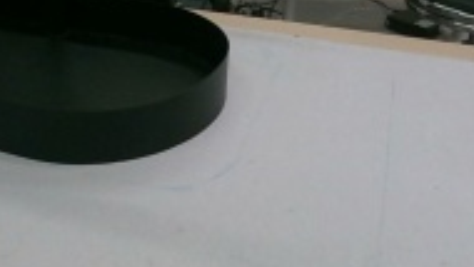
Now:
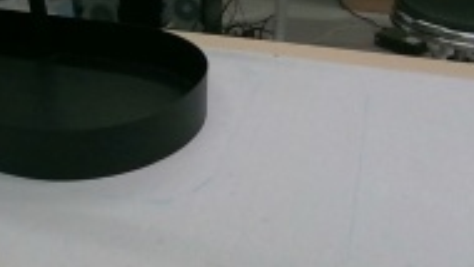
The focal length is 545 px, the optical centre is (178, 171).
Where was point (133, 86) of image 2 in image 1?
[148, 65]
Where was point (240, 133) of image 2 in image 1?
[262, 117]
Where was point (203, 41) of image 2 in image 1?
[221, 20]
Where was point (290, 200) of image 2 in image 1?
[316, 190]
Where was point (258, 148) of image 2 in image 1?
[280, 134]
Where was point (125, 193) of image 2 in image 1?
[143, 179]
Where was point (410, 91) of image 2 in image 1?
[437, 76]
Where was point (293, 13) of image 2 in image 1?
out of view
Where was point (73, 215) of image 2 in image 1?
[88, 201]
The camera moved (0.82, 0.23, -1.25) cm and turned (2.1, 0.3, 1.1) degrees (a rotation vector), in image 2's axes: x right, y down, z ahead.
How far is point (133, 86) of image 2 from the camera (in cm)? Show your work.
In image 1: (148, 65)
Lens distortion: small
With the camera's turn undone = (148, 65) rotated by (-2.1, -0.3, -1.1) degrees = (144, 86)
Shift in x = 144 - 133 = 11 px
Pixels from centre = 144 - 178 = -34 px
Depth = (focal length × move right - pixels from centre × move ahead) / shift = (545 × 0.82 - (-34) × (-1.25)) / 11 = (446.9 - 42.5) / 11 = 404.4 / 11 = 36.8 cm
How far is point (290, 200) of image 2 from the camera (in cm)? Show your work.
In image 1: (316, 190)
Lens distortion: small
With the camera's turn undone = (316, 190) rotated by (-2.1, -0.3, -1.1) degrees = (314, 207)
Shift in x = 314 - 290 = 24 px
Pixels from centre = 314 - 178 = 136 px
Depth = (focal length × move right - pixels from centre × move ahead) / shift = (545 × 0.82 - 136 × (-1.25)) / 24 = (446.9 - (-170)) / 24 = 616.9 / 24 = 25.7 cm
